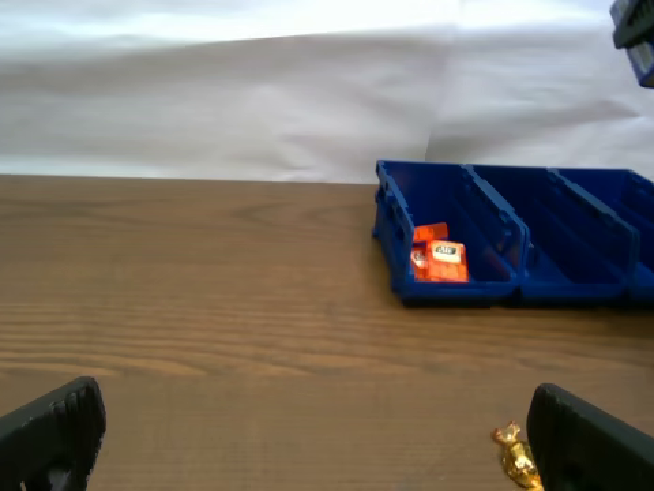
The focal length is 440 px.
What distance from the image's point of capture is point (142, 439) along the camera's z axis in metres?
0.267

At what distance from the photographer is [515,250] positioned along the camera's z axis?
0.385 meters

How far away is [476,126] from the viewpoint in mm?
598

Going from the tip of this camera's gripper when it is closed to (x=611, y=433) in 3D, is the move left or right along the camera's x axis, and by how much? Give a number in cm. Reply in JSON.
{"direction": "right", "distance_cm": 5.0}

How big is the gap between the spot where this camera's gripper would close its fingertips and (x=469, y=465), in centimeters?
22.3

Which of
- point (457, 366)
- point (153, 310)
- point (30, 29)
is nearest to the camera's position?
point (457, 366)

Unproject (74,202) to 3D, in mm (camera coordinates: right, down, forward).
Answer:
(-308, -52, 522)

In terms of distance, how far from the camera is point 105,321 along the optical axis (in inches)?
13.97

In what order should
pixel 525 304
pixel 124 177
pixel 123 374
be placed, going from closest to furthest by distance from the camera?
pixel 123 374
pixel 525 304
pixel 124 177

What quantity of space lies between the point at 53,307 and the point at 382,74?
443 mm

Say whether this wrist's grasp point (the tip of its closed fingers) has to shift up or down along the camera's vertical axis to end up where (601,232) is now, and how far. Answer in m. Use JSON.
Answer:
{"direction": "up", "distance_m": 0.048}

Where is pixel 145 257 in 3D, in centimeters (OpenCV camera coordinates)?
(-18.4, 1.2, 43.8)

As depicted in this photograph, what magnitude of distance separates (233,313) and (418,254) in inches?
7.19

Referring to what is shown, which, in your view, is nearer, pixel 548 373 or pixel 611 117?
pixel 548 373

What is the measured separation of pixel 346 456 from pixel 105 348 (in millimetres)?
197

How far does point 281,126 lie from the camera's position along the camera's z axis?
0.576 metres

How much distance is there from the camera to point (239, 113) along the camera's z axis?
0.564m

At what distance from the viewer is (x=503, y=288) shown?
0.387 metres

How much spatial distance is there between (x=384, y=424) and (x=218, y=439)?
108 mm

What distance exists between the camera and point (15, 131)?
550 mm

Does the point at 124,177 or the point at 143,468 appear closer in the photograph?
the point at 143,468

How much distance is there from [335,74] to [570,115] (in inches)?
12.61

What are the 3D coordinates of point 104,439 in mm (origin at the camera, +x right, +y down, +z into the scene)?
(-138, 120, 265)

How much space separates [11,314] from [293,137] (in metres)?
0.377

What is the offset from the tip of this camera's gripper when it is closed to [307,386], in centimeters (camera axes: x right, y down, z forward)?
(-1.0, 6.5, 22.0)

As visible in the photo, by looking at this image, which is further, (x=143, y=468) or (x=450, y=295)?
(x=450, y=295)

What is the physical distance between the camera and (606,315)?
0.417 m
